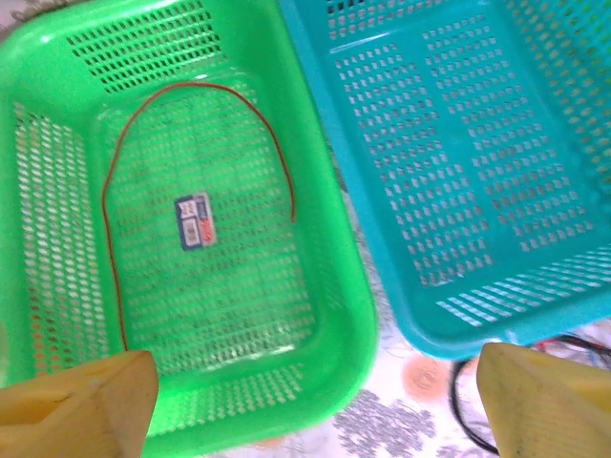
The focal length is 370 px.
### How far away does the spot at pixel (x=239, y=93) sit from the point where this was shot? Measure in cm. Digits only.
39.8

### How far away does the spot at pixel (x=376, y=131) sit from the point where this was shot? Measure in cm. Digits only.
37.9

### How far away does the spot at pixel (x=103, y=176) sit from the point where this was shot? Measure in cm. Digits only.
38.9

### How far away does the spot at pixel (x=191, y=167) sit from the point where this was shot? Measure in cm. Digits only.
38.3

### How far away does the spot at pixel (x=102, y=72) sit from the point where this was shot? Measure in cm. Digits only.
37.5

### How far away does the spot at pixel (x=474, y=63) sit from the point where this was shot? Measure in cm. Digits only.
38.4

